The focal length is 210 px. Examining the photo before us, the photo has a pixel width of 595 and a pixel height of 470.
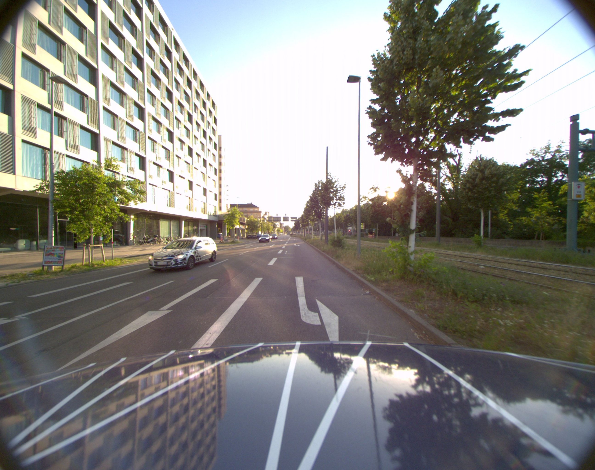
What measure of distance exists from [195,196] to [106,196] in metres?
28.2

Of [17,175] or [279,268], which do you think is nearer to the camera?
[279,268]

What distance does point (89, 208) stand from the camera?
9.90 meters

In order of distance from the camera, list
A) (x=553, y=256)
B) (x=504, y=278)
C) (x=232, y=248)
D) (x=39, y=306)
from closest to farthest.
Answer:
(x=39, y=306) < (x=504, y=278) < (x=553, y=256) < (x=232, y=248)

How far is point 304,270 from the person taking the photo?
9.21 metres

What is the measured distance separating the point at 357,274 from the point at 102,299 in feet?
25.2

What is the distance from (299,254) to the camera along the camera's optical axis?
1559 cm

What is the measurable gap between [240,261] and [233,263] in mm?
954

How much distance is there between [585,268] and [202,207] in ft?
148

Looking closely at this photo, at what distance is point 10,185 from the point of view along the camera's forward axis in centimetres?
1268

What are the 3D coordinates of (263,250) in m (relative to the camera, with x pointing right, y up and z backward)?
(-3.49, -1.28, -20.75)

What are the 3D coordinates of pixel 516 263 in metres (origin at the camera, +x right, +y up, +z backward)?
(10.28, -1.22, -9.88)

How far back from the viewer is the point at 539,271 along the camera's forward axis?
7.84m

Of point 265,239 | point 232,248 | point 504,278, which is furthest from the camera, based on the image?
point 265,239

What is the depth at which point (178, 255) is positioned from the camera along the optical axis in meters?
9.36

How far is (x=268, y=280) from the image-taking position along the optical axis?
24.9 feet

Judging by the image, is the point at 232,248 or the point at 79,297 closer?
the point at 79,297

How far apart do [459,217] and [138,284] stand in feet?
151

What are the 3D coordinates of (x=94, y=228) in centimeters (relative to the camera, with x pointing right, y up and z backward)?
(-1033, 45, -1057)

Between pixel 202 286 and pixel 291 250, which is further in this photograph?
pixel 291 250

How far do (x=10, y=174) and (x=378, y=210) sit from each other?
124 ft

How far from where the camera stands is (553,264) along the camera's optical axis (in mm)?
9490

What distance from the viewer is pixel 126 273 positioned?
32.5ft
